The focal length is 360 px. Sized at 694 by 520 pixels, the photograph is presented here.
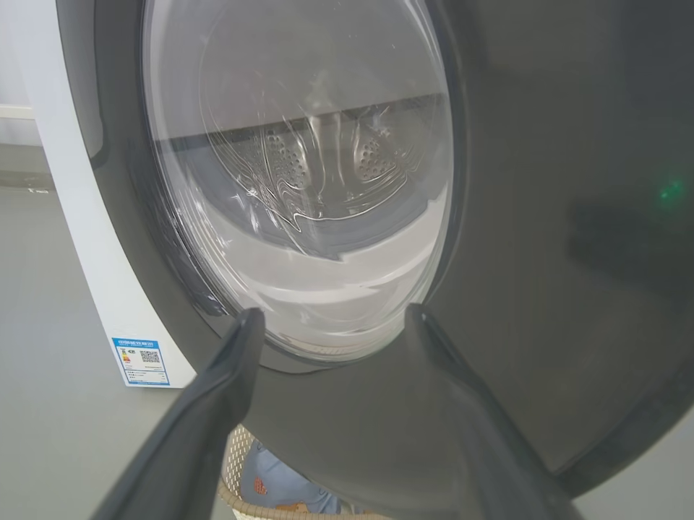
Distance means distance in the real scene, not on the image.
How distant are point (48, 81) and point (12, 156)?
1.103 meters

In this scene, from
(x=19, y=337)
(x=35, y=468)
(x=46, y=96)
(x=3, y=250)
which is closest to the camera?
(x=46, y=96)

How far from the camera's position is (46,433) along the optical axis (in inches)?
19.47

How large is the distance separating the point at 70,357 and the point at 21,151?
0.937 metres

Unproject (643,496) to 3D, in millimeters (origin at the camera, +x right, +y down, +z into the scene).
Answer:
(449, 360, 531)

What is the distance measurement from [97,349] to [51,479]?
22.5 centimetres

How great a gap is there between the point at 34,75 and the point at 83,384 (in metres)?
0.470

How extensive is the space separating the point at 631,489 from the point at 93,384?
2.824 ft

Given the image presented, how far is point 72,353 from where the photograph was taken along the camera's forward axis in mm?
615

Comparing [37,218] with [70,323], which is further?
[37,218]

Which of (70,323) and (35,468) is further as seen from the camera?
(70,323)

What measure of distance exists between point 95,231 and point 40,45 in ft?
0.632

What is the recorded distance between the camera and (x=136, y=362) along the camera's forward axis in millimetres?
525

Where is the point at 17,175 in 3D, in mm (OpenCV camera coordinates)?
(-1006, -257, 1047)

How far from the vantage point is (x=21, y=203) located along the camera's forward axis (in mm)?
1023

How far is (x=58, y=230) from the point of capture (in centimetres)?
92.5

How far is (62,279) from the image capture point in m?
0.770

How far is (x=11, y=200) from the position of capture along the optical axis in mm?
1028

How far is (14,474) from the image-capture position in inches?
17.49

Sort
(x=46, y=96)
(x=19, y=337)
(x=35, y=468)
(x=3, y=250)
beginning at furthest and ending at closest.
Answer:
(x=3, y=250)
(x=19, y=337)
(x=35, y=468)
(x=46, y=96)

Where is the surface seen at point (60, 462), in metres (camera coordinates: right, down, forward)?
(-0.385, 0.273, 0.468)

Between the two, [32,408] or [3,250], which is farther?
[3,250]

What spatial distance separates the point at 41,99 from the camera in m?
0.330
